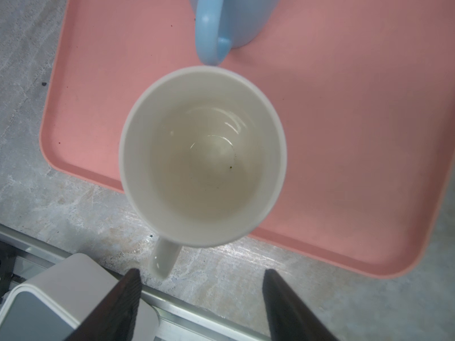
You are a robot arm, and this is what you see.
Tell me how wide the cream-white mug is. I need it in m. Round it. Number only.

0.08

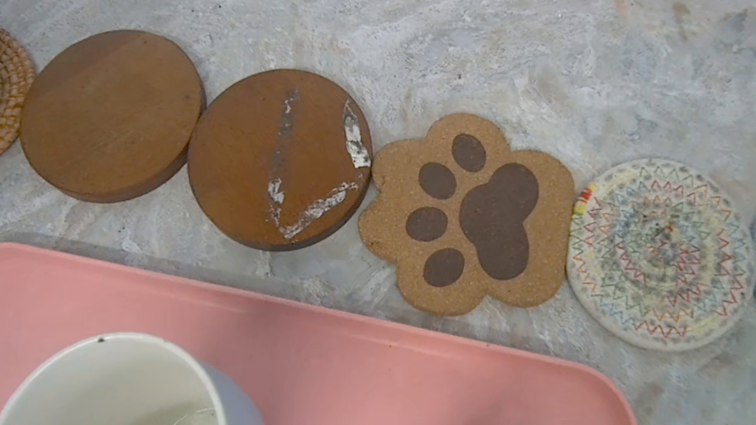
Tell me how wide the paw-print coaster at pixel (468,217) is. I need it in m. Round it. Number only.

0.12

